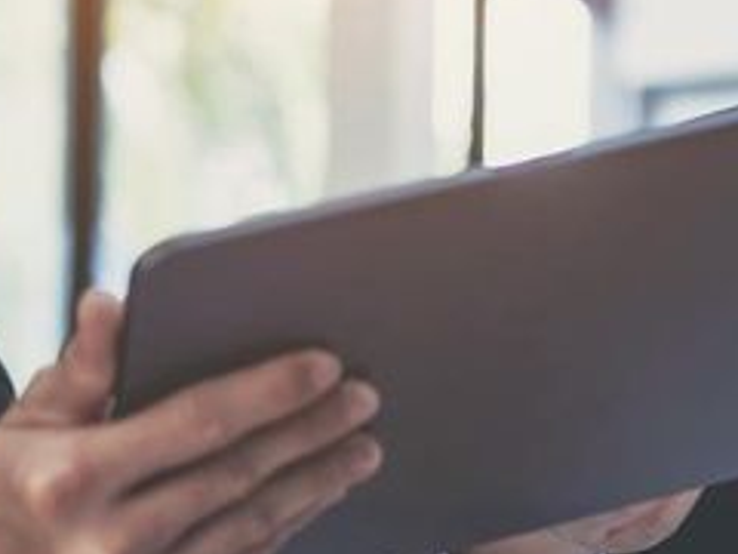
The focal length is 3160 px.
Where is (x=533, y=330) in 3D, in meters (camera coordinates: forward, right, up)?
(1.05, 0.05, -0.02)

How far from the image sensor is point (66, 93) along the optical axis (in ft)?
22.3

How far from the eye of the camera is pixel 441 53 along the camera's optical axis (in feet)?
18.7

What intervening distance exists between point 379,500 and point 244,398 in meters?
0.15

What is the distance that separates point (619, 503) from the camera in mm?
1220

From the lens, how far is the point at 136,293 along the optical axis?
960mm

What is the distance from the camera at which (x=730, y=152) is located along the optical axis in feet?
3.38

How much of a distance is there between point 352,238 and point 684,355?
199 millimetres

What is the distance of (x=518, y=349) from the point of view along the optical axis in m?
1.06

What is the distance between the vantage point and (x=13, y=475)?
38.3 inches

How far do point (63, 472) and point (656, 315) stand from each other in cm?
23

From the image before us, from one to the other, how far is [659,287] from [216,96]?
5896mm

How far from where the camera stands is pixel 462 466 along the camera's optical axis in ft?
3.68

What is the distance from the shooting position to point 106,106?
6805 millimetres

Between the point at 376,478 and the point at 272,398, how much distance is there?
0.13 metres

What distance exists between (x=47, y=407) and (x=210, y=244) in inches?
3.5

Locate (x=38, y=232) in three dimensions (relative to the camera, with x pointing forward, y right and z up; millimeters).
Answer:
(6768, -703, 94)

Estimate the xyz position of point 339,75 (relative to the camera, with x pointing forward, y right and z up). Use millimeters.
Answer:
(5566, -51, 354)
